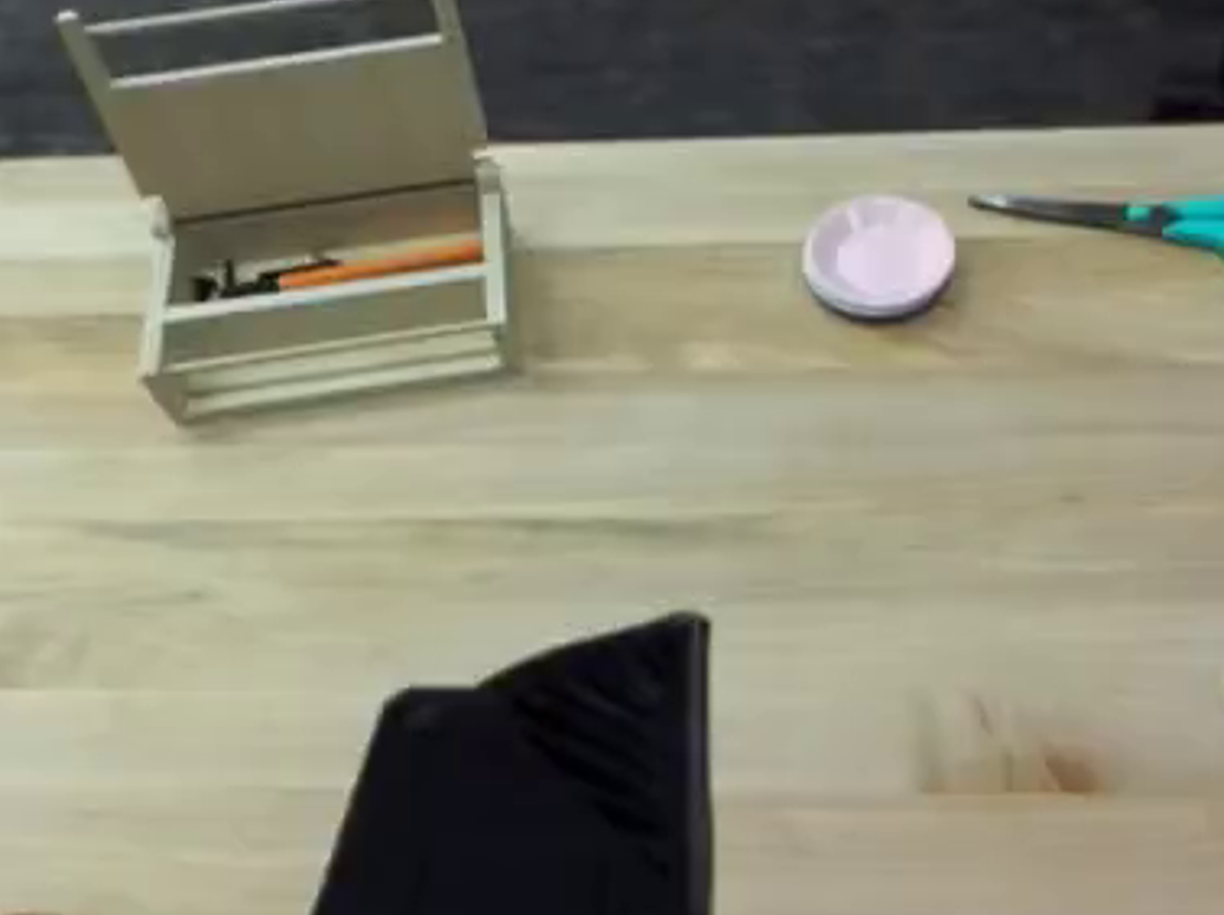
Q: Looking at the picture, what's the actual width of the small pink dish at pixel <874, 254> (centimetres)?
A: approximately 7.9 centimetres
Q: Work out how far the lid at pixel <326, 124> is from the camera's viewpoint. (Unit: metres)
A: approximately 0.620 metres
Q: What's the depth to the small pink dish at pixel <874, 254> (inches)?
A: approximately 25.3 inches
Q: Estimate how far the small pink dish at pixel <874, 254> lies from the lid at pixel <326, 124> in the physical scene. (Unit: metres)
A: approximately 0.298 metres
